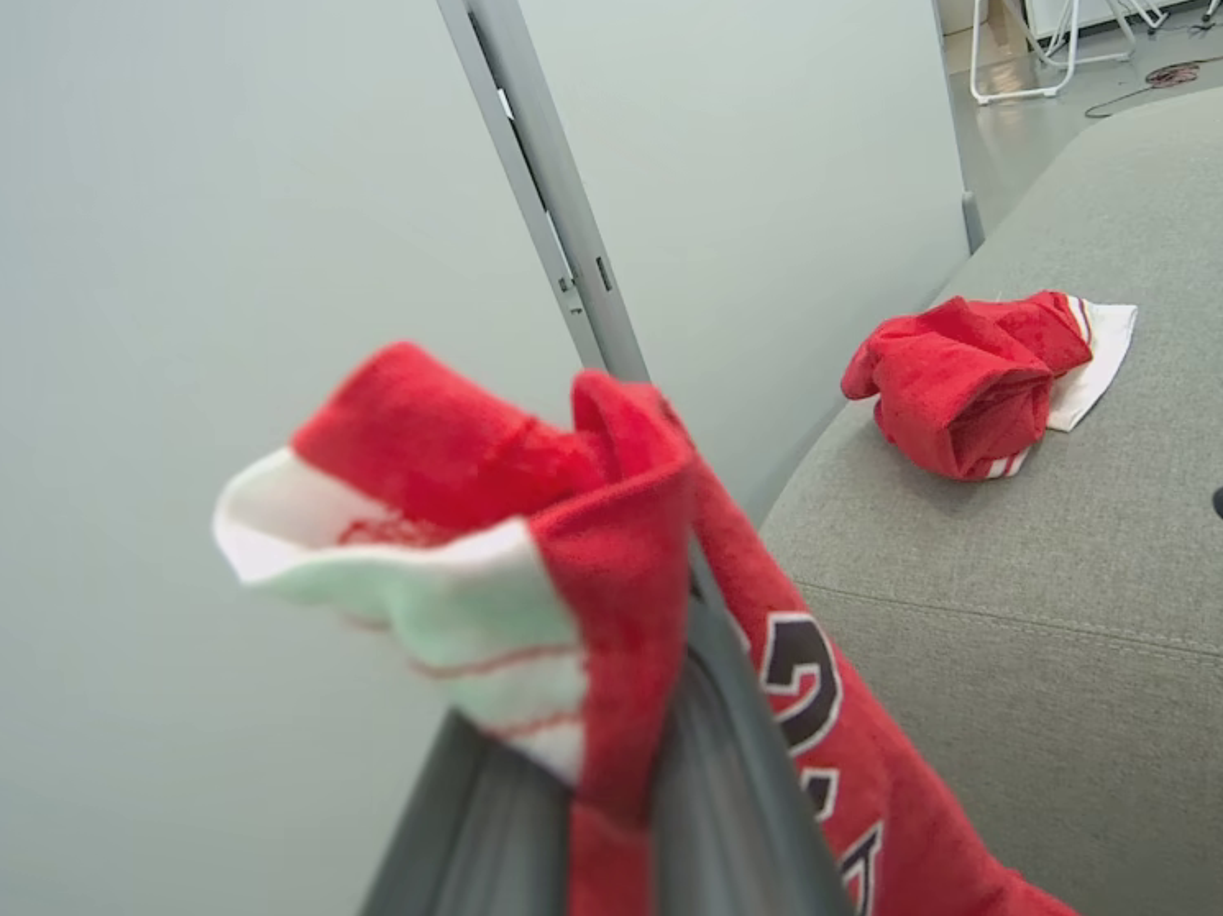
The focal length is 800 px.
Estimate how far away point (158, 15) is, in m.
0.489
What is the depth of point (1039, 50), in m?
3.400
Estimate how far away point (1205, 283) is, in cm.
57.4
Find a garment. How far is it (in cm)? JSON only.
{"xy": [987, 371], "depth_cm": 43.8}
